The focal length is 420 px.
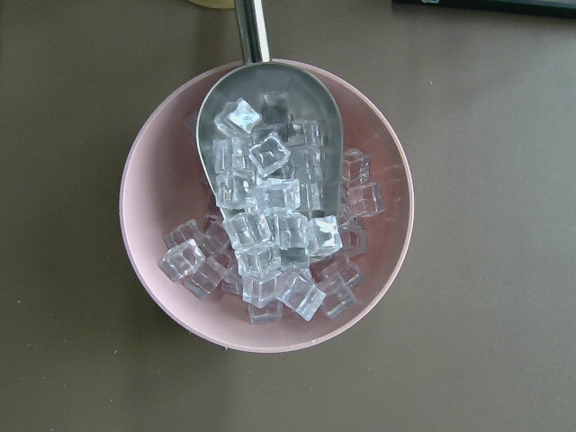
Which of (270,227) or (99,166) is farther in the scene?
(99,166)

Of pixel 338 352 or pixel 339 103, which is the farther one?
pixel 338 352

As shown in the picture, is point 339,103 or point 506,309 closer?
point 339,103

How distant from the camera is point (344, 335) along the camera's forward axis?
373mm

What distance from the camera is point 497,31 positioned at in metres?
0.39

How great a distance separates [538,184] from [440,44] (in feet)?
0.52

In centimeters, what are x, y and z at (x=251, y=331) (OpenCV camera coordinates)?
(-2.7, 8.4, 29.9)

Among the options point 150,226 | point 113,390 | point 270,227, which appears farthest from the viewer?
point 113,390

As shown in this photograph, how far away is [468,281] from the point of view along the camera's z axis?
1.235 ft

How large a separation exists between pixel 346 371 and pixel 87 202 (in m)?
0.28

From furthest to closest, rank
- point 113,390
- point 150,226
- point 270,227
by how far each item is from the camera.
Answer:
point 113,390, point 150,226, point 270,227

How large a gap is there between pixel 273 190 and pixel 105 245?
186 millimetres

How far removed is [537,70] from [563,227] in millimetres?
147

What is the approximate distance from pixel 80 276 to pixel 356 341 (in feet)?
0.83

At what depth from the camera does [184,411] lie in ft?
1.21

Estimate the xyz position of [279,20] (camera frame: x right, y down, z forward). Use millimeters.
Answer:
(-9, -180, 386)

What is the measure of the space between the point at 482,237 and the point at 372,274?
140mm

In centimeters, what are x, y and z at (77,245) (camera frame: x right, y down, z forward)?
(-19.0, 2.7, 37.3)

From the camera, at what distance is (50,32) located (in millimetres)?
382

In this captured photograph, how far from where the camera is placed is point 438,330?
37.4cm

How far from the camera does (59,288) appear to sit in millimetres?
371

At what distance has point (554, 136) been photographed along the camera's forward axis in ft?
1.26

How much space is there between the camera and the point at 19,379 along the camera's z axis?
1.204 ft
